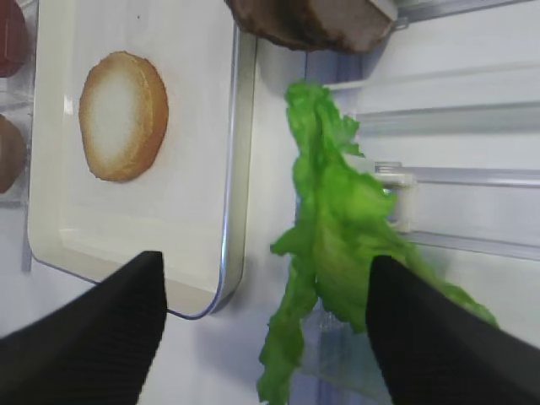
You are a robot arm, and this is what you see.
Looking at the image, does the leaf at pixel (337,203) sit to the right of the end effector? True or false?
true
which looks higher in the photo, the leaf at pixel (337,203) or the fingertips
In the photo, the leaf at pixel (337,203) appears higher than the fingertips.
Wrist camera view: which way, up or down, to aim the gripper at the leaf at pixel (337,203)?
Up, in the camera frame.
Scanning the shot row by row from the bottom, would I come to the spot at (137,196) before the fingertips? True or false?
False.
